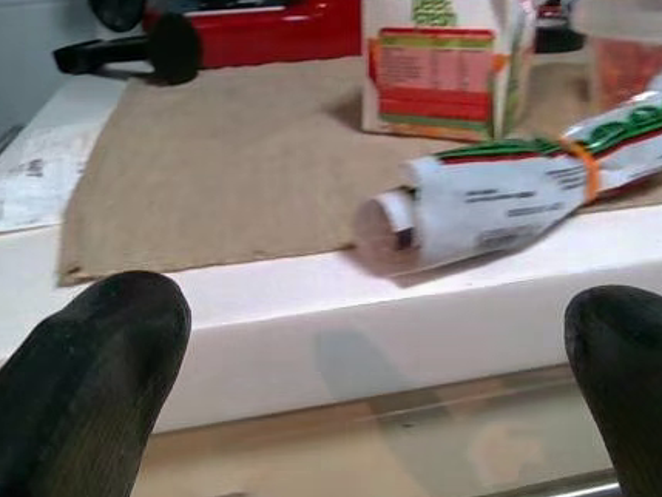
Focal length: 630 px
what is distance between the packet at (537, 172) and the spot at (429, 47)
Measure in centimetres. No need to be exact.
11
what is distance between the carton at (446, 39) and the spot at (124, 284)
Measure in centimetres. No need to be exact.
23
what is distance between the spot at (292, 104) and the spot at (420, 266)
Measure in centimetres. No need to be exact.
22
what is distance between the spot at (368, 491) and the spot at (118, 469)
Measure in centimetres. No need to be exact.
17
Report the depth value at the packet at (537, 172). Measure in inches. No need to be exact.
8
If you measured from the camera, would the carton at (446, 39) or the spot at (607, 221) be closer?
spot at (607, 221)
